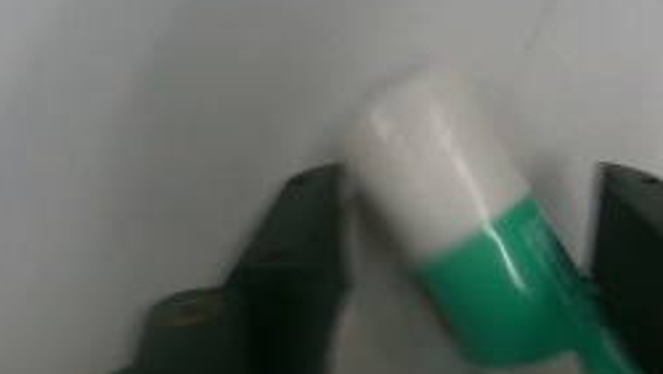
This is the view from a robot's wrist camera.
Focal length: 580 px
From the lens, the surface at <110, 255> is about 11.6 cm away.
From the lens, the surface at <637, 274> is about 7.4 cm away.
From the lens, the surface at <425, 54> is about 11.9 cm away.
